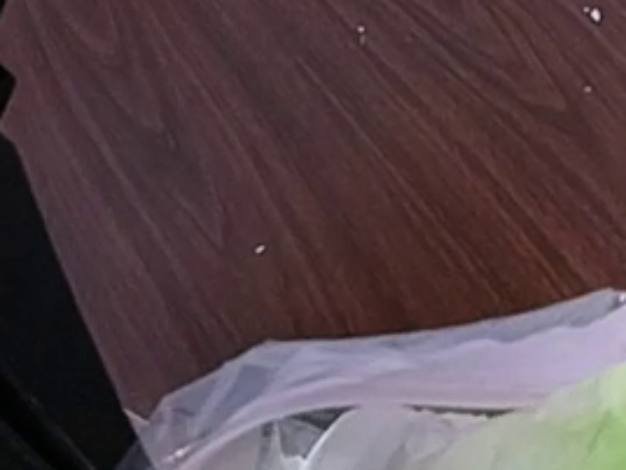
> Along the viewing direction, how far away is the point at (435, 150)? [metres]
0.427 m
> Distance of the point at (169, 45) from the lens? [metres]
0.520 m
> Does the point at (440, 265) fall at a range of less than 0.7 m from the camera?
yes
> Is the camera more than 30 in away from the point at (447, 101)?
no
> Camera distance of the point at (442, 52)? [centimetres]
45.3 cm
